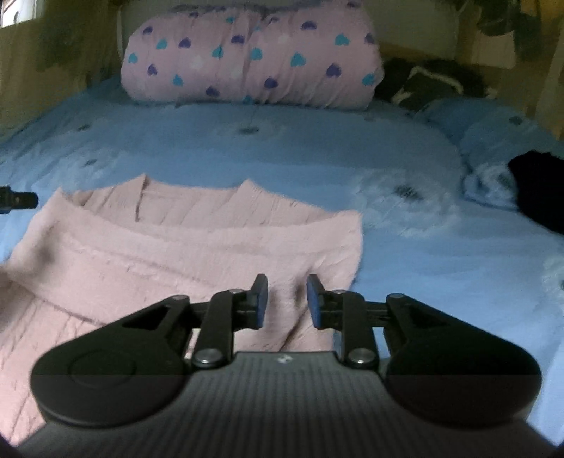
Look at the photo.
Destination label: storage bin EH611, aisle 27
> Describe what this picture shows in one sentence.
A black two-fingered gripper reaches over a bed with a blue sheet, where pink fabric lies in front of a pink pillow printed with hearts.
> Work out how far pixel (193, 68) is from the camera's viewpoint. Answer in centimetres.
66.3 centimetres
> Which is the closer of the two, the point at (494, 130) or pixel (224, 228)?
pixel (224, 228)
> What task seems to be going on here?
A gripper seems to be folding or handling a piece of pink clothing on a bed.
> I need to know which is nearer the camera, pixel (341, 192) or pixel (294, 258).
pixel (294, 258)
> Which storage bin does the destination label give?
The label gives storage bin EH611.
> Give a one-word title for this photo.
Laundry
